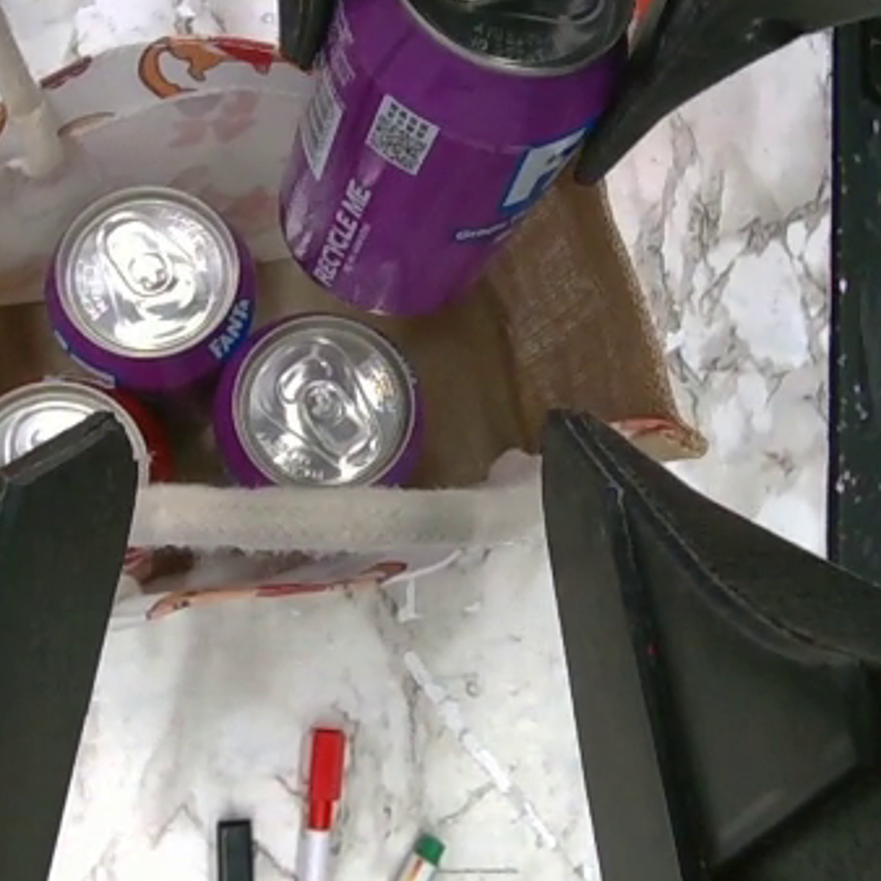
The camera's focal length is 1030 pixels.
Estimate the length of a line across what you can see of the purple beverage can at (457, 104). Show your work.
Real span ≈ 5.7 cm
Edge pixels: (322, 57), (576, 145)
Apparent span = √((576 − 322)² + (145 − 57)²) = 269 px
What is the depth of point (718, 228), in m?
0.466
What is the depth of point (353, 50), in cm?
20.9
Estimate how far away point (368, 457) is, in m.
0.303
